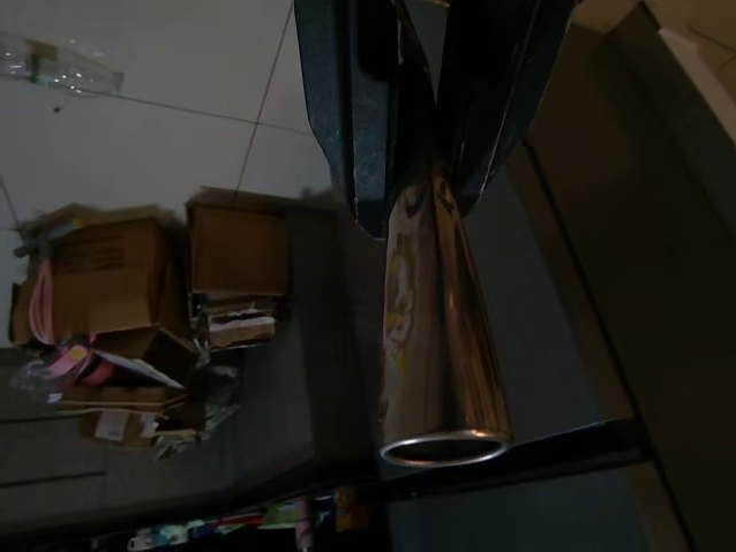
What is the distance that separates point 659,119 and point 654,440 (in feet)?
2.340

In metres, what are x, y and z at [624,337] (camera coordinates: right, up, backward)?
(0.309, -0.074, -0.549)

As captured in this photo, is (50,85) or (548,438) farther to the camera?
(50,85)

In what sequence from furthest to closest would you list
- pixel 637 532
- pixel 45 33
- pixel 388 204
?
1. pixel 45 33
2. pixel 637 532
3. pixel 388 204

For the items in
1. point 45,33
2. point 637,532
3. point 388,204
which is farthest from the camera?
point 45,33

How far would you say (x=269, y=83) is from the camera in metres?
1.009

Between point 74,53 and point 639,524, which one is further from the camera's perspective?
point 74,53

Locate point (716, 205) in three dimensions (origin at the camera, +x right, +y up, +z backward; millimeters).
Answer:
(652, 132, -855)

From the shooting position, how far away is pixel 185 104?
3.338ft

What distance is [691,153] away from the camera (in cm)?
89.4

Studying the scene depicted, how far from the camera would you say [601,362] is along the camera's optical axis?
50.8 cm

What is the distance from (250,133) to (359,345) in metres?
0.583

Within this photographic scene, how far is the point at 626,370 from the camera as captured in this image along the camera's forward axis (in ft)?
1.709

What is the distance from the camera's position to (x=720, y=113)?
878mm

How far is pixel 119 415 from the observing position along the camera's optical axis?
1316 millimetres

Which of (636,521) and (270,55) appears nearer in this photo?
(636,521)

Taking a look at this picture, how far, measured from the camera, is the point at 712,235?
0.821 meters

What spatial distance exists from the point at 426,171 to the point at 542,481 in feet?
1.889

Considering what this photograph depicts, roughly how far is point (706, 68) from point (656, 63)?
0.107 m

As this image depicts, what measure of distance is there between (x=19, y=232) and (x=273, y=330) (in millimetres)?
768

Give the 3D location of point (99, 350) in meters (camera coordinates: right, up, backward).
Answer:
(-0.715, -0.201, -1.216)

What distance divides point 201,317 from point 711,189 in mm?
1201

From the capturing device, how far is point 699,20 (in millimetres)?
1076
